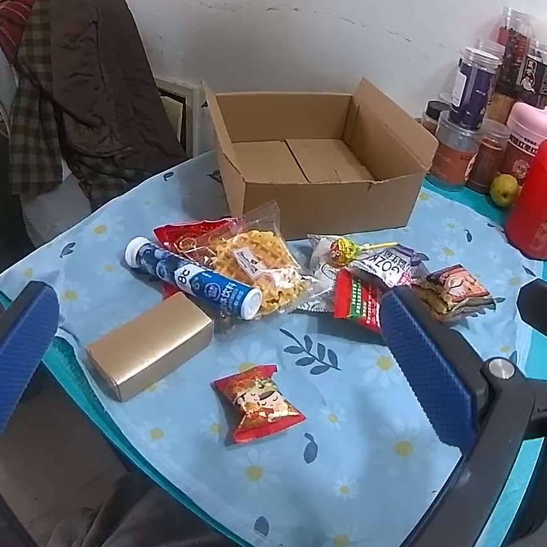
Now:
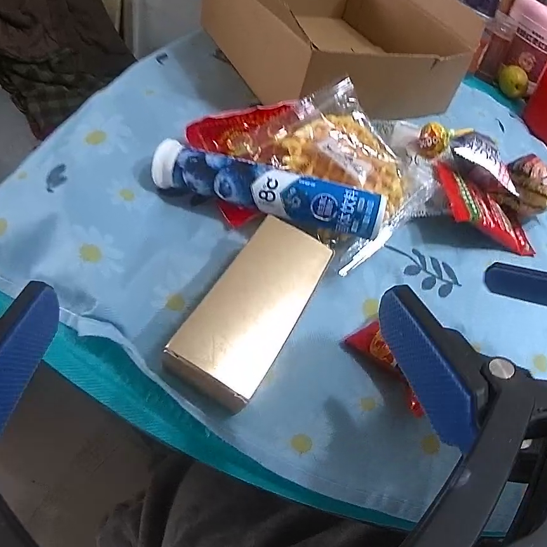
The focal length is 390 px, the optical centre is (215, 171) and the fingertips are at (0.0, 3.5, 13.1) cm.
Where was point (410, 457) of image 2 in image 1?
[231, 474]
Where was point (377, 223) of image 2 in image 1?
[244, 306]
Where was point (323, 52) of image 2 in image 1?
[252, 183]
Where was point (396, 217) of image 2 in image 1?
[288, 308]
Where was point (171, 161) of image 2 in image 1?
[136, 250]
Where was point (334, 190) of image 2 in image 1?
[221, 281]
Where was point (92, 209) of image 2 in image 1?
[80, 272]
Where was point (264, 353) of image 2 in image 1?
[138, 365]
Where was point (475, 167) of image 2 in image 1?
[374, 276]
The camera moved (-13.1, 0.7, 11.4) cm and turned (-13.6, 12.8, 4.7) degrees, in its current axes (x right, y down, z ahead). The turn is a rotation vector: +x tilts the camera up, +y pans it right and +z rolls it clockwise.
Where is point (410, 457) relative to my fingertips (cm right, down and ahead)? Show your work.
In image 1: (231, 474)
Lens distortion: too large to triangulate
Estimated depth ≈ 14.7 cm
Right of the camera ≈ 10.4 cm
Down from the camera ≈ 15.3 cm
Offset = (right, down, depth) − fingertips = (10.4, 15.3, 14.7) − (0.0, 3.5, 13.1) = (10.4, 11.8, 1.6) cm
Would the fingertips close on that exact spot? no
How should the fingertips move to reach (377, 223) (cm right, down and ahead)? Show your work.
In image 1: (244, 306)
Lens distortion: large, but it mostly cancels out here
Without the rotation = (244, 306) rotated by (13.6, -12.8, -4.7) degrees = (164, 210)
Disparity in x = 164 − 377 = -213 px
Pixels from centre = 164 − 215 = -51 px
Depth = (focal length × move right − pixels from centre × move ahead) / disparity = (390 × (-13.1) − (-51) × 11.4) / (-213) = (-5109 − (-581.4)) / (-213) = -4527.6 / (-213) = 21.3 cm
Right of the camera ≈ 9.5 cm
Down from the camera ≈ 3.0 cm
Offset = (right, down, depth) − fingertips = (9.5, 3.0, 21.3) − (0.0, 3.5, 13.1) = (9.5, -0.5, 8.2) cm
Would the fingertips close on that exact spot? no
